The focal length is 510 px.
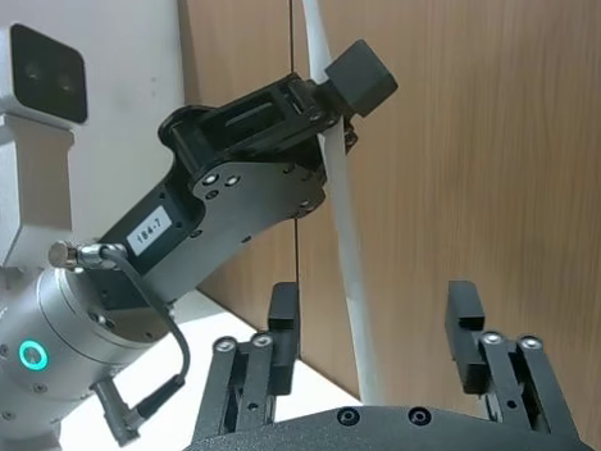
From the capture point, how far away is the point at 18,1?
0.743m

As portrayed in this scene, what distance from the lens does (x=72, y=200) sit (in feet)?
2.687

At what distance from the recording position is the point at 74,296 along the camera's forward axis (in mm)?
218

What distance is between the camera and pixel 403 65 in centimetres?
46.0

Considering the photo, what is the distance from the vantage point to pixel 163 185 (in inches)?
8.15

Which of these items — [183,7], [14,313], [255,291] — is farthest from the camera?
[183,7]

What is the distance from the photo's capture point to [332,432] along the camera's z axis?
0.365ft

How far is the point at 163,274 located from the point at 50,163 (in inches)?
4.07

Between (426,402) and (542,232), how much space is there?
8.41 inches

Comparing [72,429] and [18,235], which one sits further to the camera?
[72,429]

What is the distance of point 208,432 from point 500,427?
0.231 feet

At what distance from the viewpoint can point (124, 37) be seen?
81.6cm

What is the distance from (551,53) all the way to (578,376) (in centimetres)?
22.8

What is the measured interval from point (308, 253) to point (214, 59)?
345 millimetres

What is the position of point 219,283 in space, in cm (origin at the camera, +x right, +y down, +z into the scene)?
(-13.4, 9.9, 85.5)

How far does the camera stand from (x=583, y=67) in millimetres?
322

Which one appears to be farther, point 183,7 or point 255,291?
point 183,7

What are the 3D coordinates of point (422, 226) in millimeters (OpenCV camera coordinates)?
(112, 1, 457)

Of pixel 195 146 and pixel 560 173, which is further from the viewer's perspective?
pixel 560 173

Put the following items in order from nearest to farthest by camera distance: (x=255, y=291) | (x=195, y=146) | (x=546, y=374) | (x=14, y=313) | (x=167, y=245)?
(x=546, y=374)
(x=195, y=146)
(x=167, y=245)
(x=14, y=313)
(x=255, y=291)

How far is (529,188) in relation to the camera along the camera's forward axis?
0.361 m

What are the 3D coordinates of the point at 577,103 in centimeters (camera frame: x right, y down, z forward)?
(18.5, -8.2, 32.6)

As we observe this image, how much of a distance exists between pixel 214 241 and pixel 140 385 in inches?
18.64
